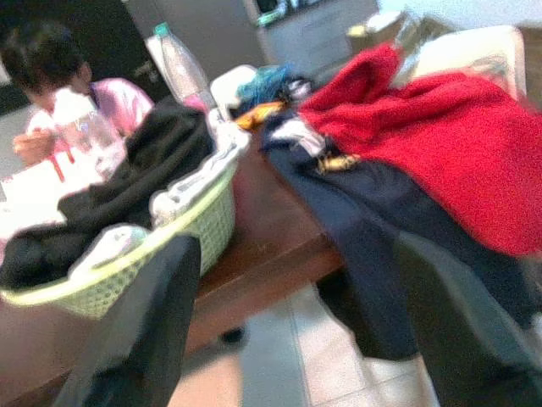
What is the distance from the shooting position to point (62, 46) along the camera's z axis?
2.921 ft

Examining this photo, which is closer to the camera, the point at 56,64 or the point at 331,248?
the point at 331,248

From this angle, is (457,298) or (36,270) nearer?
(457,298)

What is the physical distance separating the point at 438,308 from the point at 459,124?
35.4 centimetres

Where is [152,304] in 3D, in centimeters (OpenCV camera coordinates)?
(-2.5, 2.1, 7.2)

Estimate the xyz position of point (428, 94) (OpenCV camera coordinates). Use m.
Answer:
(0.180, -0.125, 0.399)

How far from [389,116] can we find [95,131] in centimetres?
47.0

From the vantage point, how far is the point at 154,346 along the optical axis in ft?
0.231

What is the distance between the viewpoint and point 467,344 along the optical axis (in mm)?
69

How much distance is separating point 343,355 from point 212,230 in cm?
83.9

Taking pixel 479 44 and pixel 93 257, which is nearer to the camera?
pixel 93 257

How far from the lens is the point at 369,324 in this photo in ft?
1.385

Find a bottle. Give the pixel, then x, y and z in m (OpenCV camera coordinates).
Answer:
(182, 69), at (-0.198, -0.298, 0.778)

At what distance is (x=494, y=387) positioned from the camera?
6.3 centimetres

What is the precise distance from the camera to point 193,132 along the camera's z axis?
410 mm

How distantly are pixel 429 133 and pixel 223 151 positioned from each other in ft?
0.746

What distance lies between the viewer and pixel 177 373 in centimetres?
8.4

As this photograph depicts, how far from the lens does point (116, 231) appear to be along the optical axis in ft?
0.975
